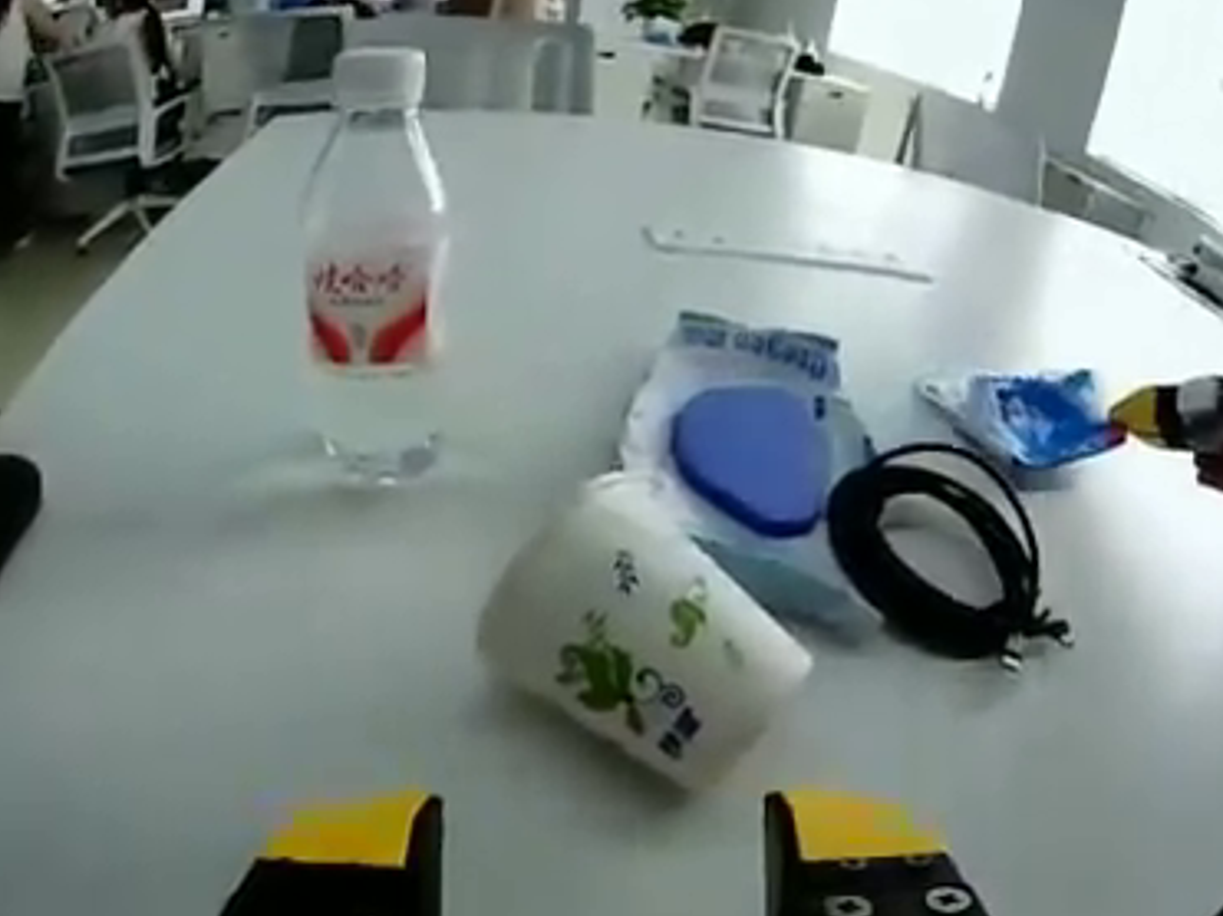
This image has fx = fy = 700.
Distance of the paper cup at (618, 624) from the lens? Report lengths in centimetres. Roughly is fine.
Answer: 18
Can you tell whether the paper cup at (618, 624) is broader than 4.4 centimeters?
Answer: yes
